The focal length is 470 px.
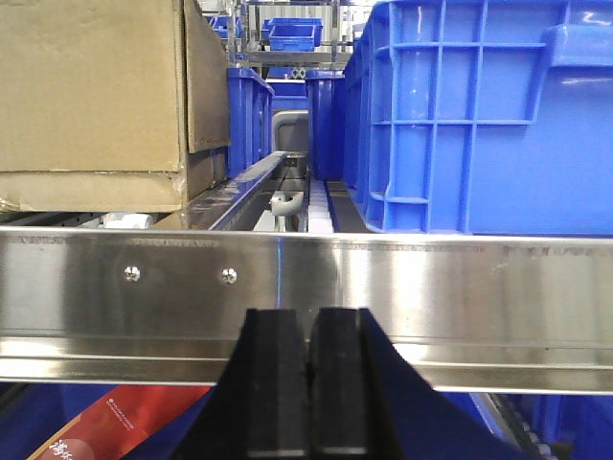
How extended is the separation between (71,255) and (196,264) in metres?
0.070

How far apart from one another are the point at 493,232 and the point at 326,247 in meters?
0.133

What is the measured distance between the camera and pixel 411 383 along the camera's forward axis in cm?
8.2

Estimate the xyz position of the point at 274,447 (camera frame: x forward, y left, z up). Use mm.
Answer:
(70, 5, -34)

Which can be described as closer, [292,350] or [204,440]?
[204,440]

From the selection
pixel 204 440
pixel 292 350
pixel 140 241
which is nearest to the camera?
pixel 204 440

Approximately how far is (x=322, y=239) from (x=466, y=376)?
117mm

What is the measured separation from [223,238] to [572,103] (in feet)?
0.781

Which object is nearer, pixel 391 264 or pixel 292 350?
pixel 292 350

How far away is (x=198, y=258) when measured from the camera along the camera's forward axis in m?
0.273

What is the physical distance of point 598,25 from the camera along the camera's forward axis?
295 mm

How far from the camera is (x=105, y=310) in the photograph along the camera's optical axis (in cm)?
27.5

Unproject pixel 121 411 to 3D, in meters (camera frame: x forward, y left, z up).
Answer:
(0.787, 0.305, -0.325)

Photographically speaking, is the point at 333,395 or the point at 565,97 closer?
the point at 333,395

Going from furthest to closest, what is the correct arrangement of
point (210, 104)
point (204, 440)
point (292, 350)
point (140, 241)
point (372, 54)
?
point (210, 104)
point (372, 54)
point (140, 241)
point (292, 350)
point (204, 440)

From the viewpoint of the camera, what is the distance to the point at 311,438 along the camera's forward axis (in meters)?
0.074

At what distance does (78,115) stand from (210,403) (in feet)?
1.267

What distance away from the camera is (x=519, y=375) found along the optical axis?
11.03 inches

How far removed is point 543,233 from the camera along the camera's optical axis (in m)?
0.329

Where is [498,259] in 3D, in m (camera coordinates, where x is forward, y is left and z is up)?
(0.275, -0.111, -0.026)

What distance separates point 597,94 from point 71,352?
36.1 cm

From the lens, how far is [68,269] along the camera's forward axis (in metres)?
0.272

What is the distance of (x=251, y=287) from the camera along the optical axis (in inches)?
10.85
